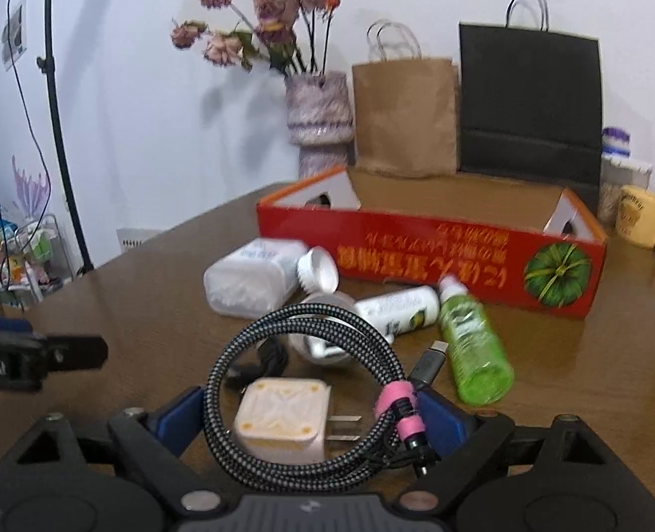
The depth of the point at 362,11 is six hundred fifty-one millimetres.
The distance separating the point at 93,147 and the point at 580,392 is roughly one thousand five hundred twenty-five millimetres.
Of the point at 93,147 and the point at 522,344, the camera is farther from the point at 93,147.
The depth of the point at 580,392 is one hundred ninety-one millimetres.
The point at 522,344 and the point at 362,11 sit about seven hundred twenty-six millimetres from each other.
